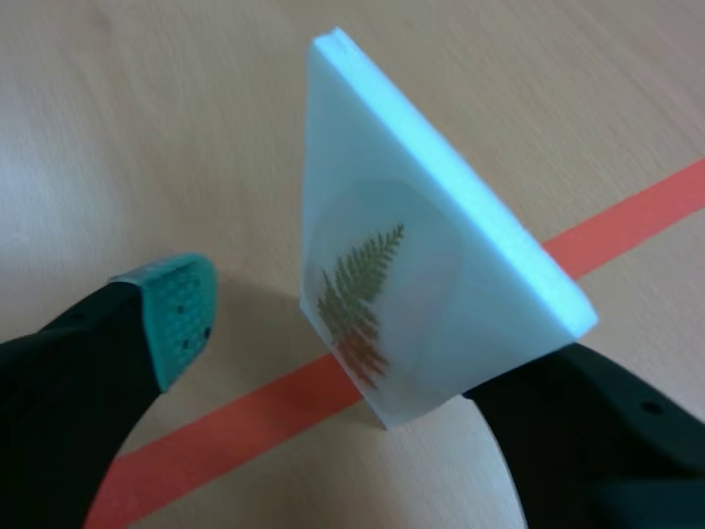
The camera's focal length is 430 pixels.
Operator: is the point at (586,460) further away than 19 centimetres from cam
Robot: no
Operator: is the point at (206,235) further away than 30 centimetres from cam
Robot: no
Operator: is the point at (648,409) further away than 14 centimetres from cam
Robot: no
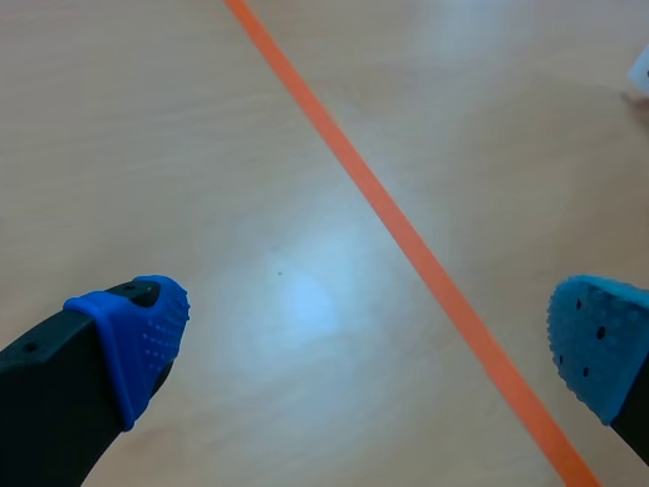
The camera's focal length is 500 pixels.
Operator: is the point at (188,176) further away than 27 centimetres from cam
Robot: yes
Operator: is the point at (157,437) further away than 42 centimetres from cam
Robot: no
Operator: is the point at (168,301) further away than 6 centimetres from cam
Robot: yes
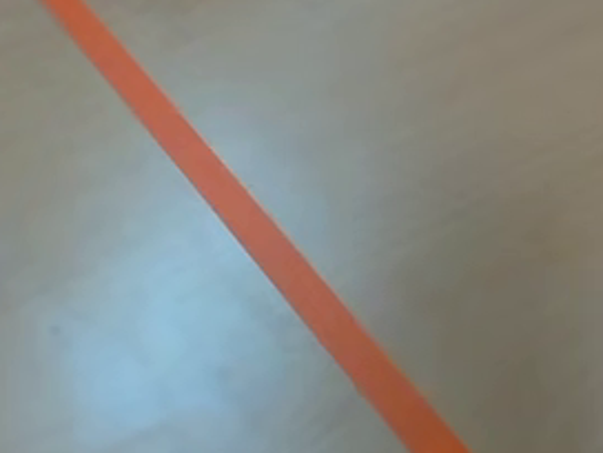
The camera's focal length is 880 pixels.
Operator: is the point at (287,123) further away than 74 centimetres from cam
Robot: no
Operator: is the point at (145,154) further away than 30 centimetres from cam
Robot: yes
Operator: is the point at (258,391) further away than 40 centimetres from cam
Robot: no
